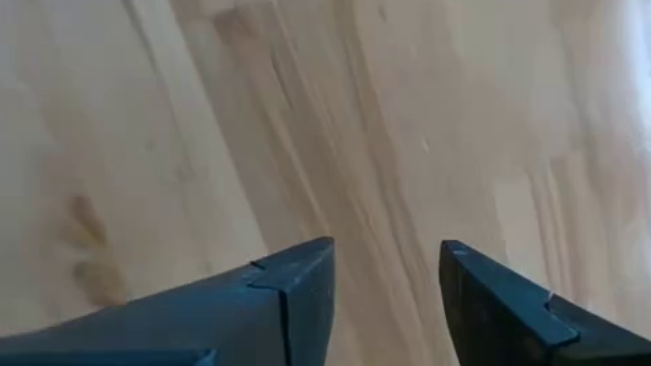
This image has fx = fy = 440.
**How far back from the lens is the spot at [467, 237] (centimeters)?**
Maybe 17.5 cm.

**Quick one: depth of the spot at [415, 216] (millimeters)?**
Depth: 167 mm.

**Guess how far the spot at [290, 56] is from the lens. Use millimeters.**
Close to 146 mm.

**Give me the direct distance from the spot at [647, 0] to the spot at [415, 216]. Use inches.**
Around 5.4 in.

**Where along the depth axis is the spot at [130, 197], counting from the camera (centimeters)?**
Its depth is about 14.0 cm.

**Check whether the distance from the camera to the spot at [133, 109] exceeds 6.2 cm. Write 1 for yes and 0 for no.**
1

